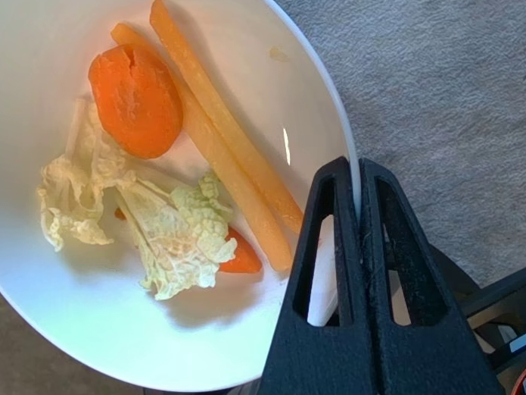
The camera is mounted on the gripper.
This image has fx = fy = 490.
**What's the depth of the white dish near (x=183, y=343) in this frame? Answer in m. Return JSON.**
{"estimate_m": 0.157}

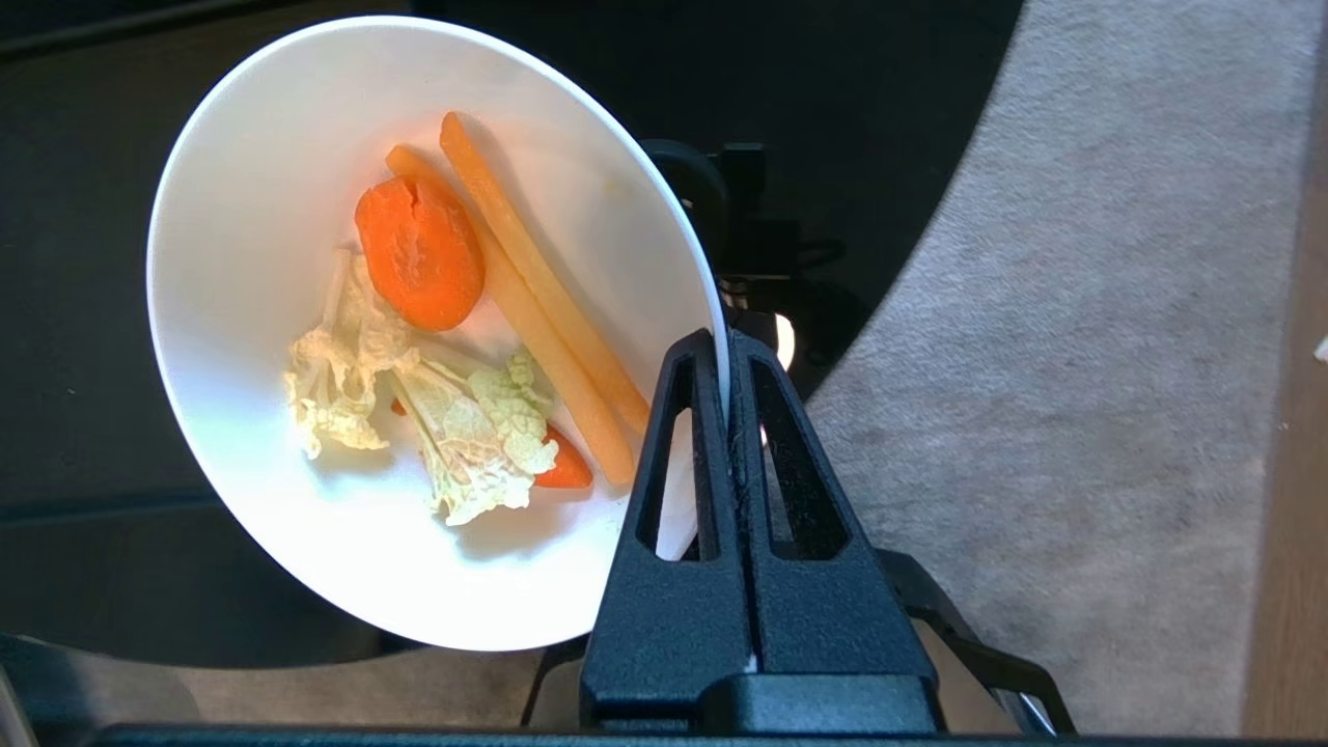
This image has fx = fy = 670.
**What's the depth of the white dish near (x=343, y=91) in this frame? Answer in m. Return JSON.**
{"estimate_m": 0.133}

